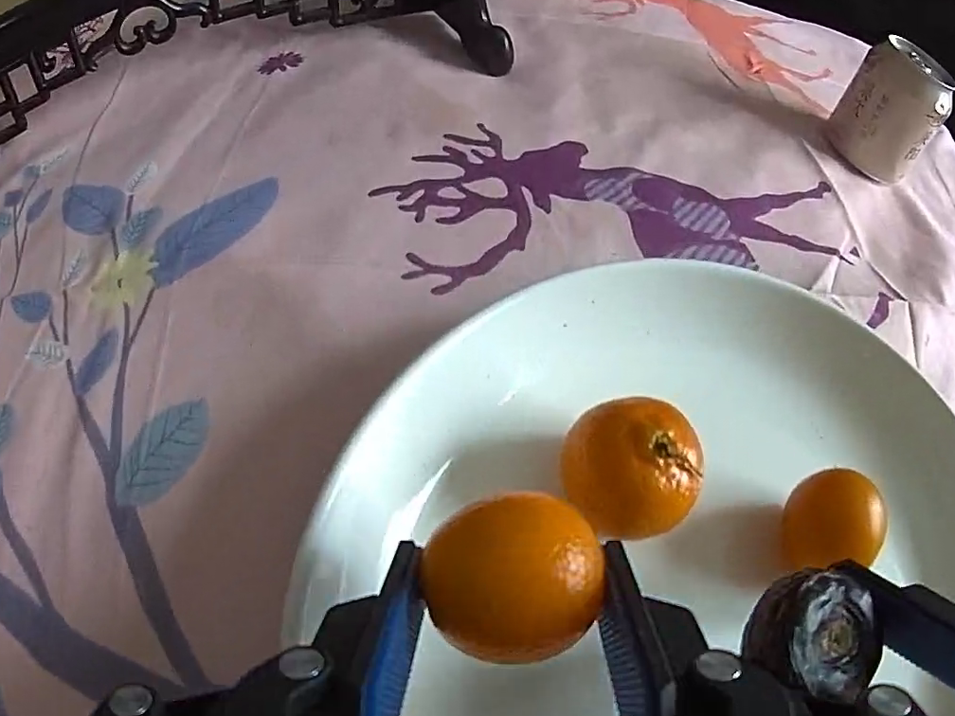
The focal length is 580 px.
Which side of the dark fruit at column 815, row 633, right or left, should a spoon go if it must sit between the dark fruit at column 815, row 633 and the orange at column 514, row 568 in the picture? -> left
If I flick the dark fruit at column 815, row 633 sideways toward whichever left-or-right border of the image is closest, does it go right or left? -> right
